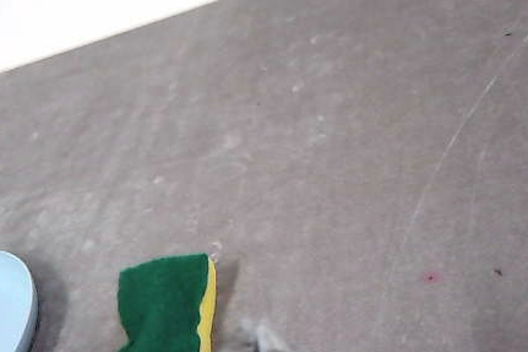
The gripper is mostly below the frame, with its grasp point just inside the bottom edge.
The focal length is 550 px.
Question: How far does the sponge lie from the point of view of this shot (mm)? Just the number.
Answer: 340

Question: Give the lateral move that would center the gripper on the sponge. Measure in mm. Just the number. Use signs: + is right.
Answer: -58

